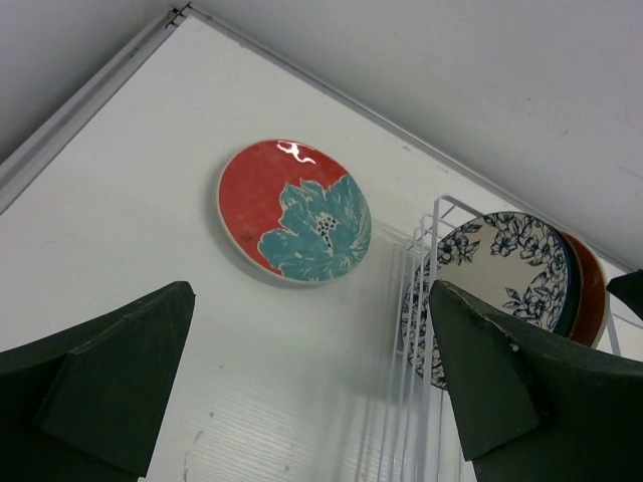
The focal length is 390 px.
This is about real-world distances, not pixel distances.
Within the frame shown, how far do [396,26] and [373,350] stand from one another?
1.589 ft

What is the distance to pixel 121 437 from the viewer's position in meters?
0.098

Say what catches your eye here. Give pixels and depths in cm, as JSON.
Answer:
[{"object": "floral plate", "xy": [492, 272], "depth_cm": 43.2}]

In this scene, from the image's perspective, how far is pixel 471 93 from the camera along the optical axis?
65.7 cm

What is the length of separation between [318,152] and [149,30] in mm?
317

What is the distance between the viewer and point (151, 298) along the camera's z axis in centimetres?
12.1

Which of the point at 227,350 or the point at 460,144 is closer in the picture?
the point at 227,350

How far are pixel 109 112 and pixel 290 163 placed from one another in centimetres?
23.1

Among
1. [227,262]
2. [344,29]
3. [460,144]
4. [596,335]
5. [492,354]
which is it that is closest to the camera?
[492,354]

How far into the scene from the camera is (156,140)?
1.592 ft

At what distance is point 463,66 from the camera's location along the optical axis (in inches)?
24.58

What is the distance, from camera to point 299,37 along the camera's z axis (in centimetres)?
64.4

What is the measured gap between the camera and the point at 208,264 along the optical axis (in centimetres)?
44.3

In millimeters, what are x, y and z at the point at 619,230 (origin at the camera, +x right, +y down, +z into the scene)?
(621, -34, 816)

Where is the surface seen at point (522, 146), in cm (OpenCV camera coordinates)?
(36.4, -18.4, 71.2)

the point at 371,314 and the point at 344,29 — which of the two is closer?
the point at 371,314

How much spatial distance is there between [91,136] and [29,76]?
0.090 meters

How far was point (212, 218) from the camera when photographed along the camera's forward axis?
1.543ft
